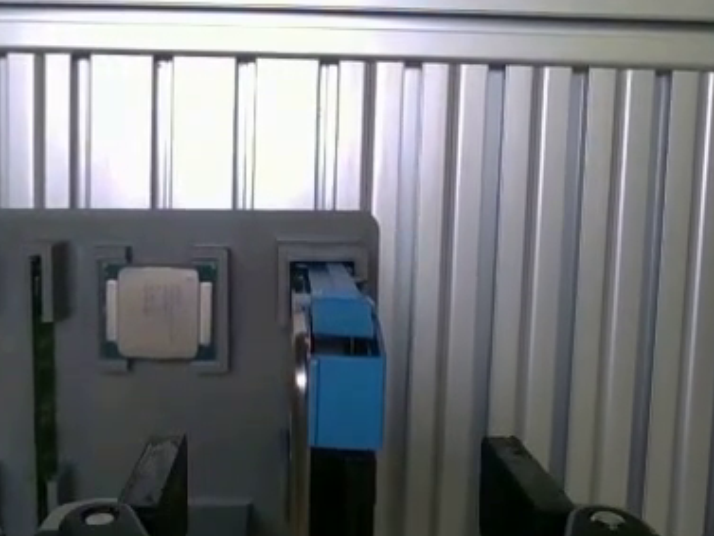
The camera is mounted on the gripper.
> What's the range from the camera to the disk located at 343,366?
Depth: 0.207 m.
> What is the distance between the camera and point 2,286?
Maybe 0.339 m.
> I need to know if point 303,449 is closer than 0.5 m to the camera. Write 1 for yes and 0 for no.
1
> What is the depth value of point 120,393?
Approximately 0.353 m.
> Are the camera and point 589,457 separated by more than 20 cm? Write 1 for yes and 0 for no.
1
